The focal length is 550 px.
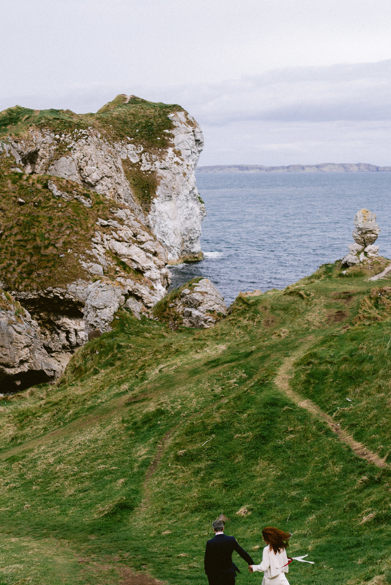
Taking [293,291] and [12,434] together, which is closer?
[12,434]

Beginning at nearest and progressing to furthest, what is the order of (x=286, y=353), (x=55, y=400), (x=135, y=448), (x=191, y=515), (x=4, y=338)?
(x=191, y=515) < (x=135, y=448) < (x=286, y=353) < (x=55, y=400) < (x=4, y=338)

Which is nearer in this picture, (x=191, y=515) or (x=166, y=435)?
(x=191, y=515)

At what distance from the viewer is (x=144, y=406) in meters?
38.7

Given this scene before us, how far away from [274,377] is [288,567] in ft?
58.1

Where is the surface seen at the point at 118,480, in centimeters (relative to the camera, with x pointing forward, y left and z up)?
(3049, 435, -1065)

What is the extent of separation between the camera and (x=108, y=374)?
161 ft

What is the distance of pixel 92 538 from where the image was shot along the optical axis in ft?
80.8

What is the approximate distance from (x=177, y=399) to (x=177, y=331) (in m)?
20.8

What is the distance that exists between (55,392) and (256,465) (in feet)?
94.3

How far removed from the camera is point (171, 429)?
34025 mm

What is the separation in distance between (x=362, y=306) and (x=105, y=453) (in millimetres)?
24027

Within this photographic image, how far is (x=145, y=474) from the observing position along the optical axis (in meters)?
30.5

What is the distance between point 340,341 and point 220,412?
34.3ft

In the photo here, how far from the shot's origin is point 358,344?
35625mm

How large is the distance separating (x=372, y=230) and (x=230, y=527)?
4420cm

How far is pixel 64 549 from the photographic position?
23.4 meters

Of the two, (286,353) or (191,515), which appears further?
(286,353)

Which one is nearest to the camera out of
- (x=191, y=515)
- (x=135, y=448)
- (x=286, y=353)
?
(x=191, y=515)

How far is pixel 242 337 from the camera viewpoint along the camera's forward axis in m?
47.9

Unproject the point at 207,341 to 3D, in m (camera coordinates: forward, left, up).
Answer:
(49.20, -1.08, -4.51)

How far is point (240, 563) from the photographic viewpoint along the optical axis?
794 inches

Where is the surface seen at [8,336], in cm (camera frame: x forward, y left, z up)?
(5860, 2001, -475)
